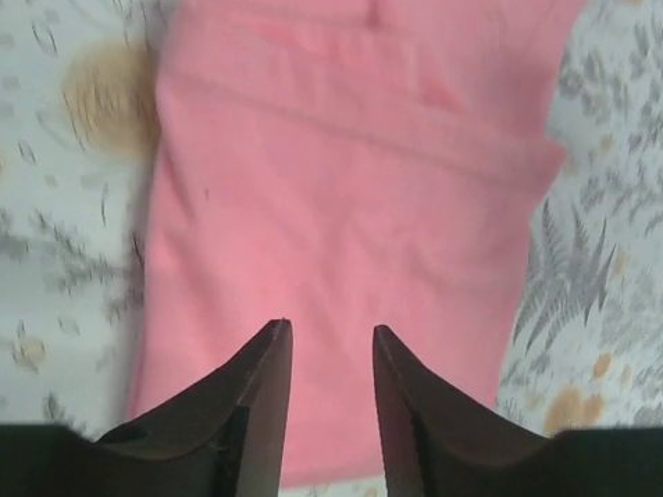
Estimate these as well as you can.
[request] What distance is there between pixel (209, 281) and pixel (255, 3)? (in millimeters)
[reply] It's about 105 mm.
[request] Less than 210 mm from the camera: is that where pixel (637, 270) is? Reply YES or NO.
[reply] NO.
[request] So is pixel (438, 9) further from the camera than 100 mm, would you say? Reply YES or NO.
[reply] YES.
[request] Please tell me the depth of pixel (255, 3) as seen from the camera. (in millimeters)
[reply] That's 206 mm.
